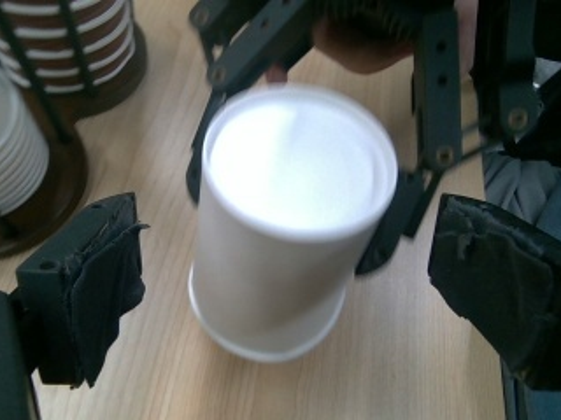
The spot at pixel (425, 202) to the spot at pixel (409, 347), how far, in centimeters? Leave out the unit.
12.3
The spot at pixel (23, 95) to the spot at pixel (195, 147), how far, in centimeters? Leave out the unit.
16.6
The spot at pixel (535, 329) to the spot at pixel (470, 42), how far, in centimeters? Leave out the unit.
9.8
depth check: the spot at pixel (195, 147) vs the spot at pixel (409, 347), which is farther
spot at pixel (409, 347)
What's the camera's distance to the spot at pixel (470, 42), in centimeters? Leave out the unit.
12.8
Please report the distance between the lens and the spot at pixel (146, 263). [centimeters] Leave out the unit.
21.1
